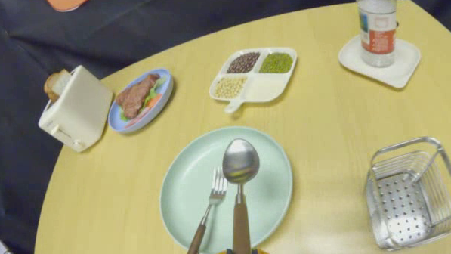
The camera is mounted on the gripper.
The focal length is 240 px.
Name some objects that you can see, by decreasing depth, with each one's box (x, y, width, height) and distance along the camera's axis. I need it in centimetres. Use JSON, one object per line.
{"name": "blue plate", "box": [107, 69, 68, 64], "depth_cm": 54.4}
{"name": "brown meat", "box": [116, 73, 43, 46], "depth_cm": 53.7}
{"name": "white toaster", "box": [39, 66, 74, 86], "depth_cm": 47.8}
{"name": "bread slice", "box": [44, 69, 27, 34], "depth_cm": 43.9}
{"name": "white divided tray", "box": [209, 48, 88, 65], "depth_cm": 42.8}

